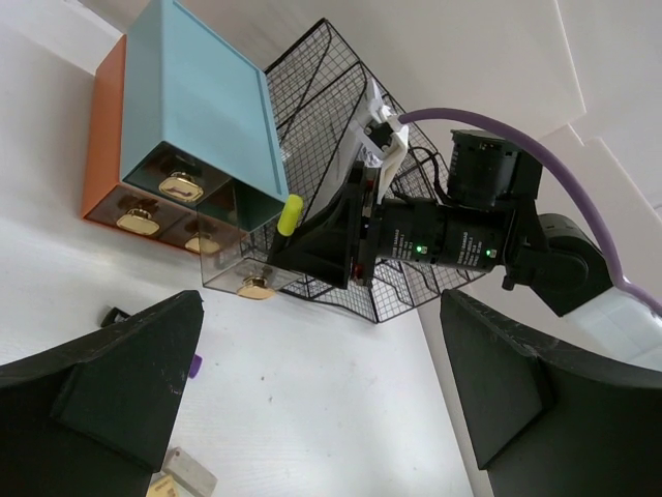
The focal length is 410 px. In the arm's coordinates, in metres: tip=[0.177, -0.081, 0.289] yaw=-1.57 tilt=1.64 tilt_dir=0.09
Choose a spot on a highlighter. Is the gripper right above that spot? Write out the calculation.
Highlighter: at (289, 215)
Spot straight below the gripper: (6, 468)
Error right in the image ~ 0.068 m
Error up in the image ~ 0.193 m
Image right, in the arm's axes = (cos(yaw), sin(yaw)) = (cos(-1.57), sin(-1.57)) = (0.001, -1.000)
Image up, in the arm's axes = (-sin(yaw), cos(yaw)) = (1.000, 0.001)
Move = error right * image right + error up * image up = 0.068 * (0.001, -1.000) + 0.193 * (1.000, 0.001) = (0.193, -0.068) m
New position = tip + move = (0.177, -0.081) + (0.193, -0.068) = (0.370, -0.149) m
Distance to move = sqrt(0.193**2 + (-0.068)**2) = 0.205 m
Lined up (within 0.02 m)? 0.205 >= 0.02, so no
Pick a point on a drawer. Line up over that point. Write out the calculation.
Drawer: at (244, 274)
Spot straight below the gripper: (6, 468)
Error right in the image ~ 0.083 m
Error up in the image ~ 0.174 m
Image right, in the arm's axes = (cos(yaw), sin(yaw)) = (cos(-1.57), sin(-1.57)) = (0.001, -1.000)
Image up, in the arm's axes = (-sin(yaw), cos(yaw)) = (1.000, 0.001)
Move = error right * image right + error up * image up = 0.083 * (0.001, -1.000) + 0.174 * (1.000, 0.001) = (0.174, -0.083) m
New position = tip + move = (0.177, -0.081) + (0.174, -0.083) = (0.351, -0.164) m
Distance to move = sqrt(0.174**2 + (-0.083)**2) = 0.193 m
Already lined up (within 0.02 m)? 0.193 >= 0.02, so no
